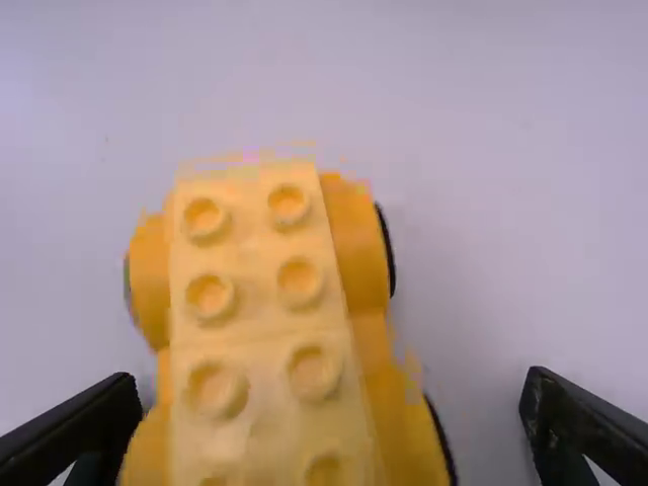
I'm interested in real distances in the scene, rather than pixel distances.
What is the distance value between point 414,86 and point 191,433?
143mm

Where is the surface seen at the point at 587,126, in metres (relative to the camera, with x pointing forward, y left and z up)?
(0.145, -0.097, 0.045)

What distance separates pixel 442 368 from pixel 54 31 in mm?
207

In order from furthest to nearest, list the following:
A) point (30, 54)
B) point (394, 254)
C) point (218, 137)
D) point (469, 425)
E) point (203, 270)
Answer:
point (30, 54) → point (218, 137) → point (394, 254) → point (469, 425) → point (203, 270)

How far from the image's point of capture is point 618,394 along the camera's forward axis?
4.04 inches

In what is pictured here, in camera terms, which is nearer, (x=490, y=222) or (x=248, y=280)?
(x=248, y=280)

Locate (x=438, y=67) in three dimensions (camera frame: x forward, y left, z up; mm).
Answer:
(159, -46, 73)

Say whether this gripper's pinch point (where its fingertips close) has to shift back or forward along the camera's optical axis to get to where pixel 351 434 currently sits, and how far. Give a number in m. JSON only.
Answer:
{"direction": "back", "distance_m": 0.035}

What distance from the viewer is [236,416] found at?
6.1 cm

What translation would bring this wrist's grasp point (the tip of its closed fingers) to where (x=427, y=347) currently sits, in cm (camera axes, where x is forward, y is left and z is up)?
(1.4, -2.7, 0.7)

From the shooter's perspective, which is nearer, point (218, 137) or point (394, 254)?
point (394, 254)

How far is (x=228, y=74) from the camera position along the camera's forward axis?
159 millimetres

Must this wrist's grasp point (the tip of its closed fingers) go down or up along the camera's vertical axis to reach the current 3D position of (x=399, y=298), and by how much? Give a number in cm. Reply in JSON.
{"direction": "up", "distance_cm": 2.0}

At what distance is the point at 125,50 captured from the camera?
166 millimetres

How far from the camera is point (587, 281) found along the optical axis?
117 millimetres

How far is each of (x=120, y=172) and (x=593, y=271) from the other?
0.513ft

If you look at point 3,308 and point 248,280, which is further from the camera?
point 3,308

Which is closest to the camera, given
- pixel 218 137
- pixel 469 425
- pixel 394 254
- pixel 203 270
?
pixel 203 270

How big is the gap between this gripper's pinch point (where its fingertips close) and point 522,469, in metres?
0.051

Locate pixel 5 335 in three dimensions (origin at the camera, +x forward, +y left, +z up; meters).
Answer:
(0.111, 0.090, -0.025)

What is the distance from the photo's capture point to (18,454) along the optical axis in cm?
6.1

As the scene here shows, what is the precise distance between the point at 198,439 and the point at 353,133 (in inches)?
4.47

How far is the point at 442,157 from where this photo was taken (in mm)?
139

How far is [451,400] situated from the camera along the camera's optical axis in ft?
0.336

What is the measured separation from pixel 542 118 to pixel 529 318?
7.9cm

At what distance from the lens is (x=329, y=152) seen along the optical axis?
0.459 feet
